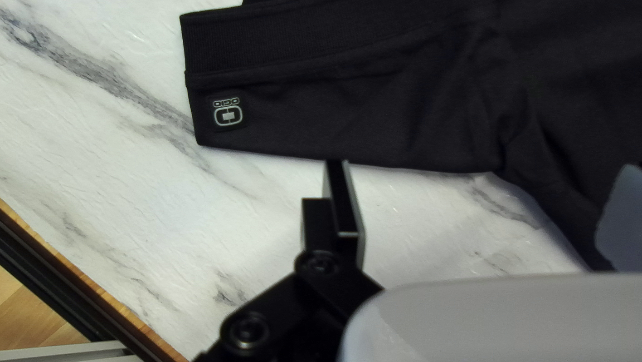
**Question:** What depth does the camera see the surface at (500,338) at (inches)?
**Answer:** 2.9 in

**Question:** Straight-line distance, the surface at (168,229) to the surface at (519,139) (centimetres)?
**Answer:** 21.6 cm

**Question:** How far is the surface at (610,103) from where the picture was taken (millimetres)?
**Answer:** 255 mm

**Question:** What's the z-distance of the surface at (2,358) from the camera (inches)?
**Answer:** 10.6 in

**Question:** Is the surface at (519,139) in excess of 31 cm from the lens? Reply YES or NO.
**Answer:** NO

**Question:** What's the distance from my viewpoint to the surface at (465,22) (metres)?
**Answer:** 0.230 m

